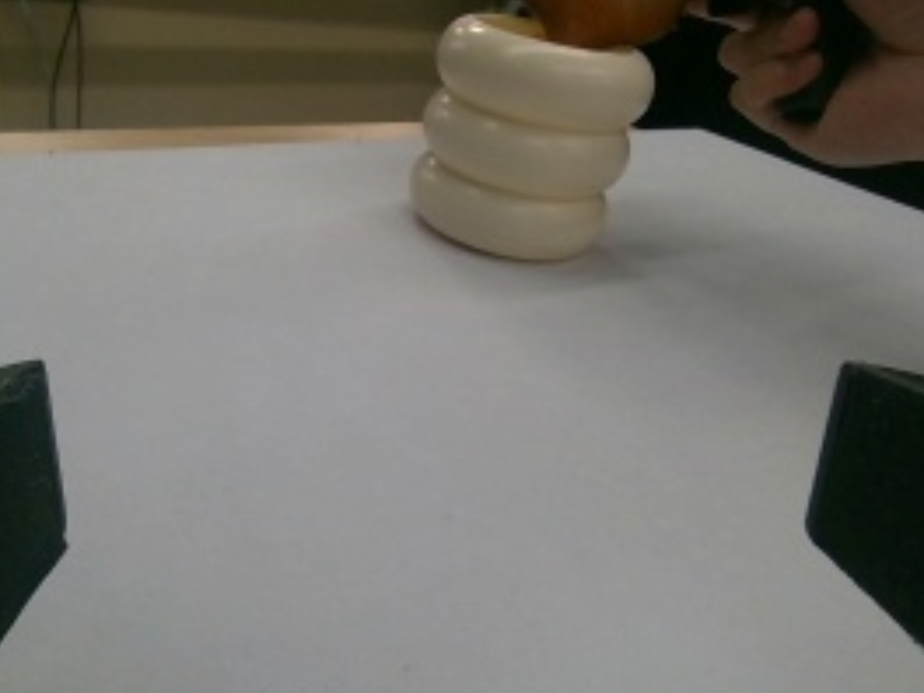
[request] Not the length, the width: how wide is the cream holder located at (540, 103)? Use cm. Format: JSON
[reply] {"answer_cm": 9.8}
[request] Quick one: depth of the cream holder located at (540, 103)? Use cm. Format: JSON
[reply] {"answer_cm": 33.2}
